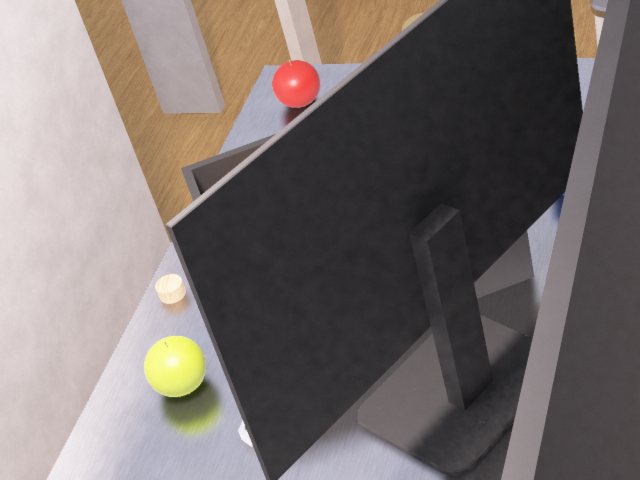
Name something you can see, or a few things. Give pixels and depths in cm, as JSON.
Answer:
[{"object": "cylinder", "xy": [170, 288], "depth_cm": 177.7}]

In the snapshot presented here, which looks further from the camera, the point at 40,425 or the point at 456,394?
the point at 40,425

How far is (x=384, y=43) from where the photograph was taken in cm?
386.7

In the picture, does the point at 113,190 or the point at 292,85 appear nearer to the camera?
the point at 292,85

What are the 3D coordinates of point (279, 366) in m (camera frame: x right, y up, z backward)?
(-0.040, -0.125, -1.268)

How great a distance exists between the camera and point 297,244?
1.226 metres

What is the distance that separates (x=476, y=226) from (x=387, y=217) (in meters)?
0.167

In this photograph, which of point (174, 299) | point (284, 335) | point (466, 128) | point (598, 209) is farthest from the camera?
point (174, 299)

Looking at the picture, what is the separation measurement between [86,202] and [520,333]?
0.982 metres

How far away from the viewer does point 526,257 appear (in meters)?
1.641

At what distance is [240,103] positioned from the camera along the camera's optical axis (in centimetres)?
379.6

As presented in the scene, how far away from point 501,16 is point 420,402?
473 millimetres

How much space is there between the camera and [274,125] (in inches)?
80.86

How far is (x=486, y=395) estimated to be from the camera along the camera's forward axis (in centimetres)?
151.9

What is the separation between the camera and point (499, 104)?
140.0cm

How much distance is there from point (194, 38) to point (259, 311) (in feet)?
8.178

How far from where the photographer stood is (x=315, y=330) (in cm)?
129.1

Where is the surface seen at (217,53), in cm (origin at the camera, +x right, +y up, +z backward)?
(-32.3, 58.7, -403.9)
